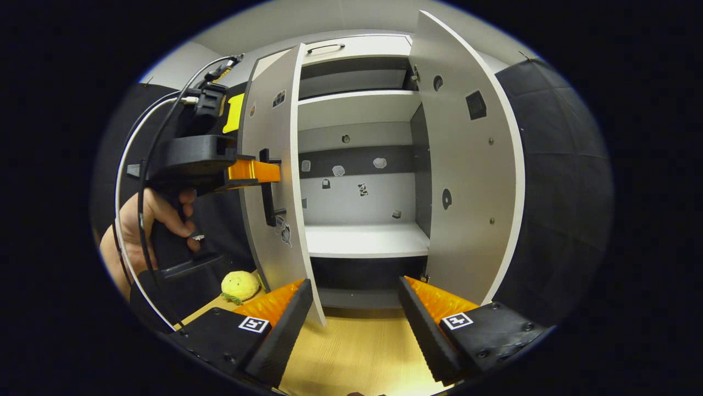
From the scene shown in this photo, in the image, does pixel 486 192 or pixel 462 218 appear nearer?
pixel 486 192

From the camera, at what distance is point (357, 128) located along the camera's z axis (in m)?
0.633

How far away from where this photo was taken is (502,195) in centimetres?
13.3

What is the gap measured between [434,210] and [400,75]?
0.549 m

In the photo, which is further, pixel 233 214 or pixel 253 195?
pixel 233 214

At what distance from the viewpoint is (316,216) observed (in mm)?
724

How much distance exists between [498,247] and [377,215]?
1.826ft

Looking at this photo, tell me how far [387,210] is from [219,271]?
1027mm

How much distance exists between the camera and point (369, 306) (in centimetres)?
44.1

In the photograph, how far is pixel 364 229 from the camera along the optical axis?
62.2 centimetres

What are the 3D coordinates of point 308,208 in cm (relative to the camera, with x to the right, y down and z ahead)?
(-18.3, 3.1, 72.2)

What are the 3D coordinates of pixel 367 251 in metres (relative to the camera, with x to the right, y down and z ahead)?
(0.039, 0.142, 0.437)

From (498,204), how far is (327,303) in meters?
0.534

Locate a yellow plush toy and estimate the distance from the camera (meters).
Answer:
(240, 285), 0.555 meters

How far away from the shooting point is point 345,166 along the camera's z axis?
0.669m

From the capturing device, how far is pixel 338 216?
0.711m

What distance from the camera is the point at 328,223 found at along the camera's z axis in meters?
0.722

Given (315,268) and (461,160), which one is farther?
(315,268)
